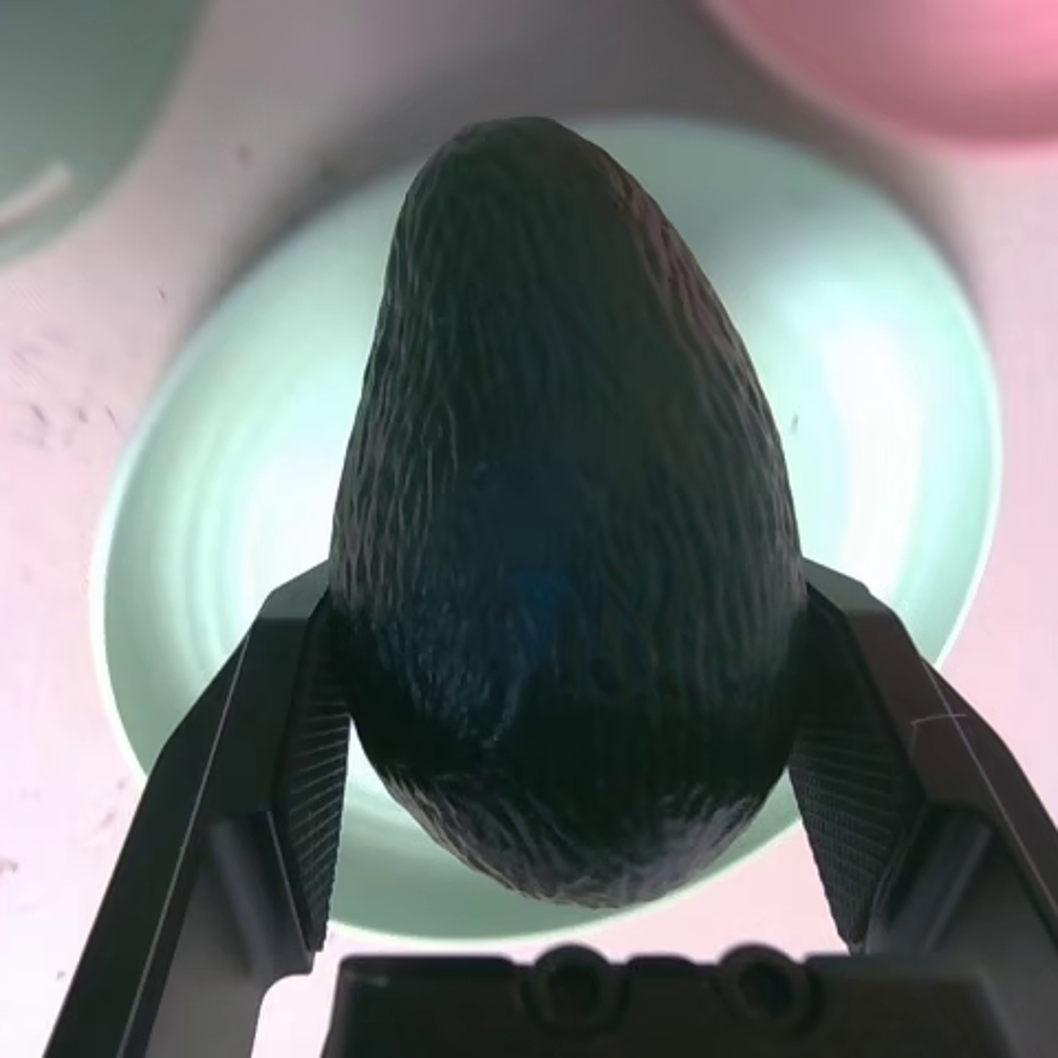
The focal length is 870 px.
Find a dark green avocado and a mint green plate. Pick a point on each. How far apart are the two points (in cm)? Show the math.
Dark green avocado: pixel (556, 505), depth ≈ 8.5 cm
Mint green plate: pixel (898, 397), depth ≈ 17.8 cm
Offset in the image plane ≈ 8.1 cm
Depth offset = 17.8 − 8.5 = 9.3 cm
Straight-line distance = √(offset in the image plane² + depth offset²) = √(8.1² + 9.3²) = 12.3 cm
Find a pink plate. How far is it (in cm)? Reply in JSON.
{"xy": [988, 56], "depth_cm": 15.2}
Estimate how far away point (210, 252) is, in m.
0.147
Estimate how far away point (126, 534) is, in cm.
16.6
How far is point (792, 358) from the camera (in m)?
0.171
